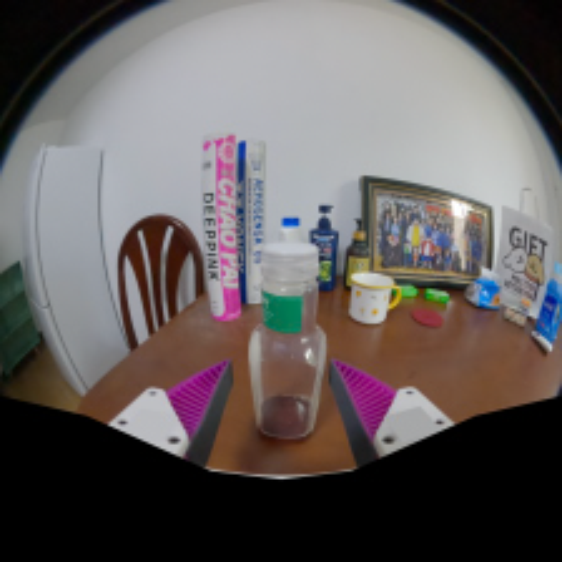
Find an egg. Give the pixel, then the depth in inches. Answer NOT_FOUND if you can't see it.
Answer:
NOT_FOUND
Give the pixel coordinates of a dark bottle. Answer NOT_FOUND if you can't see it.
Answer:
(x=324, y=247)
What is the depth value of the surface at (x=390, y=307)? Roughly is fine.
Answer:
18 inches.
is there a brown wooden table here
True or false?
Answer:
True.
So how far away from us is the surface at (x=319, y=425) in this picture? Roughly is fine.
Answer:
8 inches.
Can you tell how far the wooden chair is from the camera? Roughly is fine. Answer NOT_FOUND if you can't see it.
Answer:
28 inches.
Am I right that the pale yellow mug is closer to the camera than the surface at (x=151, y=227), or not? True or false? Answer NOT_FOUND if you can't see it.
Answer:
True.
